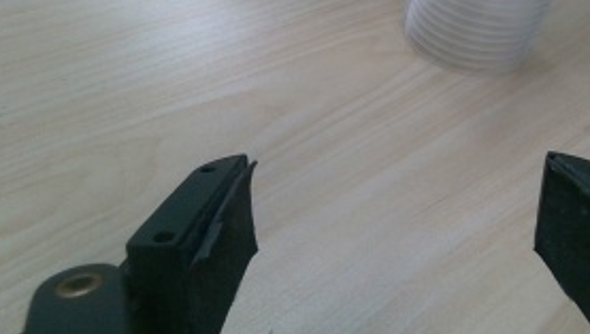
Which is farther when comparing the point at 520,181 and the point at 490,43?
the point at 490,43

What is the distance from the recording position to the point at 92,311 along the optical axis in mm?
65

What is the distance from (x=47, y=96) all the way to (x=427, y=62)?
0.176 metres

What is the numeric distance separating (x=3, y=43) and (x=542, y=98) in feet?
0.849

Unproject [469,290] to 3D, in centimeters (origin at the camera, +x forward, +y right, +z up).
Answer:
(15.8, 6.2, -4.4)

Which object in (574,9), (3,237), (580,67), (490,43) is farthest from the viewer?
(574,9)

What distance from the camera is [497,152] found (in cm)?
19.7

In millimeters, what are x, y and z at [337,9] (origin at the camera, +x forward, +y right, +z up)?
(257, 24, 89)

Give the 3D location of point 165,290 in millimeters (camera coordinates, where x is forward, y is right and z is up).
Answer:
(72, -19, -18)

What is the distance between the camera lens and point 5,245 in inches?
6.61

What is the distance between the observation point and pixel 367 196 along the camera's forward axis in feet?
0.595

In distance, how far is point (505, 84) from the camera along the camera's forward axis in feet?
0.736

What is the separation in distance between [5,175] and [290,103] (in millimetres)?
113

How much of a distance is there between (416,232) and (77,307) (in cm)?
13.0

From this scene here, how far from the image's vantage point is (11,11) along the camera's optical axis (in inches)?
9.57

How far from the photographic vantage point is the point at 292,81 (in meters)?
0.220

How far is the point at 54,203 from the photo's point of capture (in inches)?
7.01

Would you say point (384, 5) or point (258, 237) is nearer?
point (258, 237)

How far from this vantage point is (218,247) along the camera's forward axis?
8.2cm

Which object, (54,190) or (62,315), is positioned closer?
(62,315)

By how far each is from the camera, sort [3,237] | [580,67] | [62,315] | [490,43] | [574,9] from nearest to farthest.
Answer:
[62,315] → [3,237] → [490,43] → [580,67] → [574,9]

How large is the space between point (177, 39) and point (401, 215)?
5.57 inches

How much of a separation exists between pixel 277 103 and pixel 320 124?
0.022 meters
